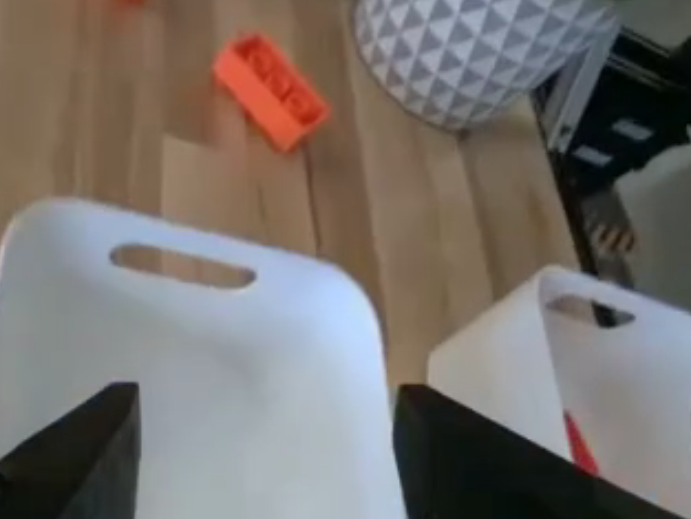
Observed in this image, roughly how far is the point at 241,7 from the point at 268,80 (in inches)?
3.18

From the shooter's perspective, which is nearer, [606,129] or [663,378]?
[663,378]

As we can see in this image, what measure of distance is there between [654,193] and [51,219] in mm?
2782

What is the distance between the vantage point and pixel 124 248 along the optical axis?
0.27 metres

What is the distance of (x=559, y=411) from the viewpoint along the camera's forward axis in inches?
12.13

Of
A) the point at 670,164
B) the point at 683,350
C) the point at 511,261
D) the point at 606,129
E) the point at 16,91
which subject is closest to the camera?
the point at 16,91

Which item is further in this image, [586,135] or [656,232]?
[656,232]

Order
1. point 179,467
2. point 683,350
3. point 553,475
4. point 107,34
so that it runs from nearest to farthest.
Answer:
point 553,475 < point 179,467 < point 107,34 < point 683,350

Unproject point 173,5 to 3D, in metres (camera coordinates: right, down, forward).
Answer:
(-0.100, -0.147, 0.411)

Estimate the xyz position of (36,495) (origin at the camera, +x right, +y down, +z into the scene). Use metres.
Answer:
(-0.029, 0.023, 0.063)

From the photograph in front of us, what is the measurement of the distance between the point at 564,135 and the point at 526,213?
0.10m

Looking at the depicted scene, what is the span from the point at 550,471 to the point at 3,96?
0.31m

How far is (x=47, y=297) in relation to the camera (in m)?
0.25

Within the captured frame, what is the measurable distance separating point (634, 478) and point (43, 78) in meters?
0.38

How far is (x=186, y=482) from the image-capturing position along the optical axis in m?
0.28

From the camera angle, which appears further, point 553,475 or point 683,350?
point 683,350

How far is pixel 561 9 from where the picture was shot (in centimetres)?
43.9

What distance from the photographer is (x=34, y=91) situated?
325 millimetres

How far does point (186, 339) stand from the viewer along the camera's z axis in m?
0.30

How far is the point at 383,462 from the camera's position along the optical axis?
0.823ft

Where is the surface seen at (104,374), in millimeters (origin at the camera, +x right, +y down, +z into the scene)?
(-99, 47, 280)

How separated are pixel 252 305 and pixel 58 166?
117mm

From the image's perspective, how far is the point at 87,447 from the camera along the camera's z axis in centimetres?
7.6
